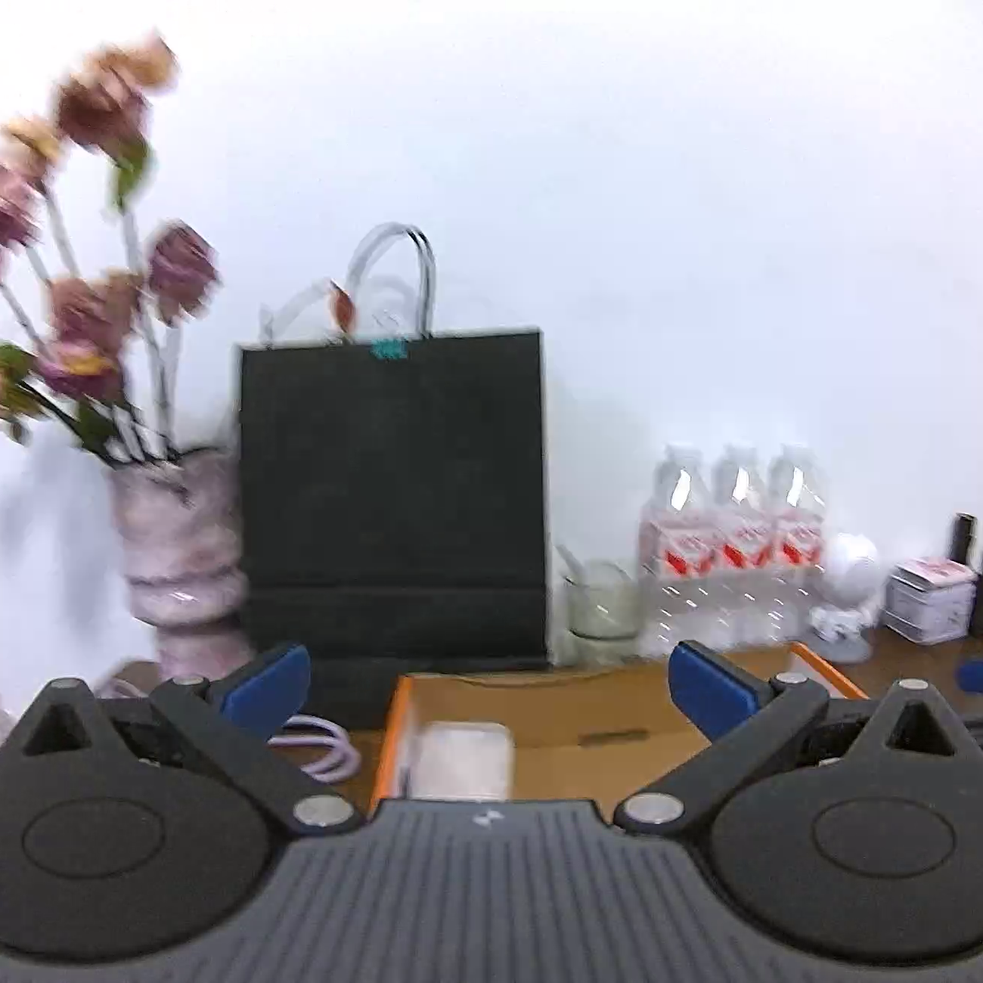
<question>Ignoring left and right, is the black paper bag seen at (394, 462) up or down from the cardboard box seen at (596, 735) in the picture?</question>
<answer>up</answer>
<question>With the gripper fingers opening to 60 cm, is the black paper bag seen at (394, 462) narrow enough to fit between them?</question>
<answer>yes</answer>
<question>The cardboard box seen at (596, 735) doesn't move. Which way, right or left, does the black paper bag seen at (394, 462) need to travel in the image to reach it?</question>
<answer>right</answer>
